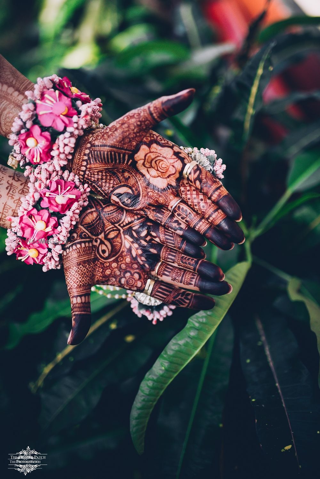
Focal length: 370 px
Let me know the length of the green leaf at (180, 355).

roughly 22.0 centimeters

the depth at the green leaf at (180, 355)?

roughly 38.8 centimeters

